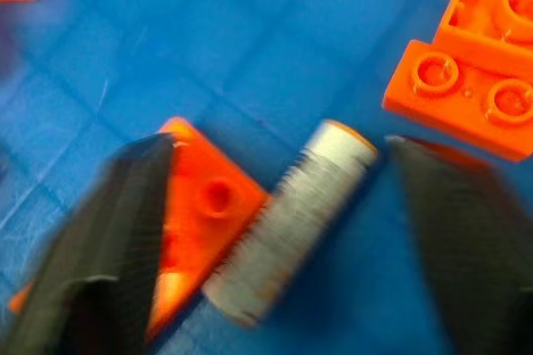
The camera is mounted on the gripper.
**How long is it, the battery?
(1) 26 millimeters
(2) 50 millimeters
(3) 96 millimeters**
2

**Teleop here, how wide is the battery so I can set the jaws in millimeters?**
14 millimeters

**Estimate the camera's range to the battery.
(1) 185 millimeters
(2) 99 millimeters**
2

